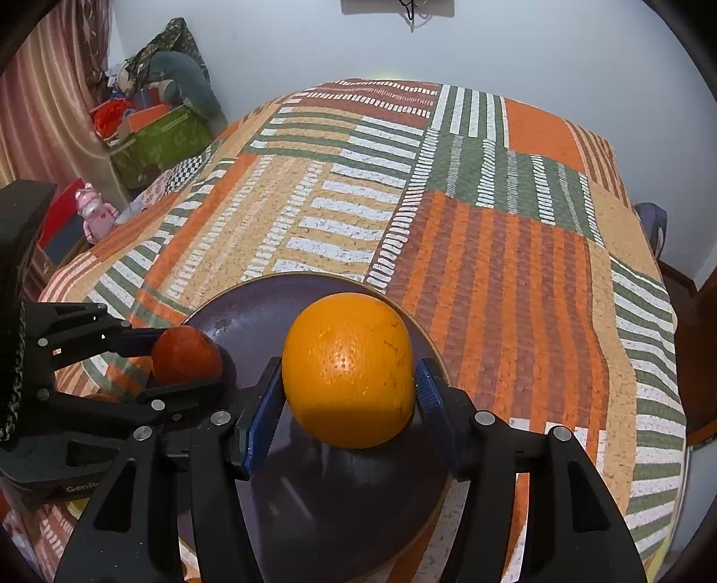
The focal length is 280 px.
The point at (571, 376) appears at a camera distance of 13 cm.
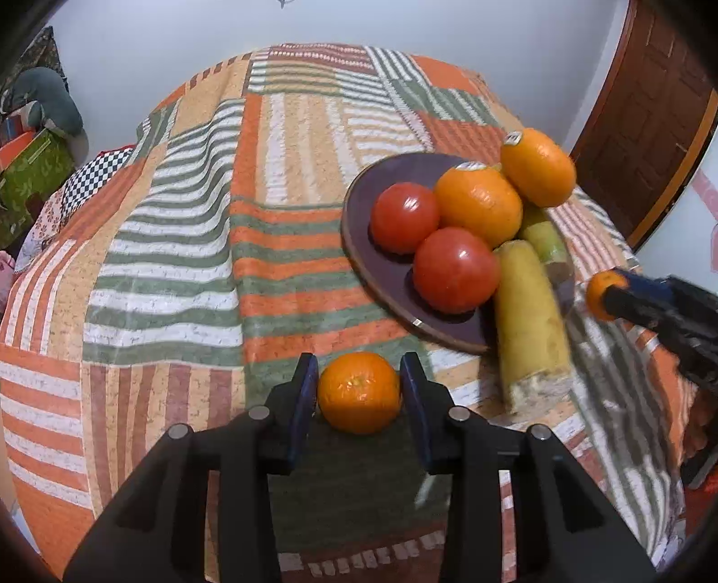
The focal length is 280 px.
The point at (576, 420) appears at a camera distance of 12 cm.
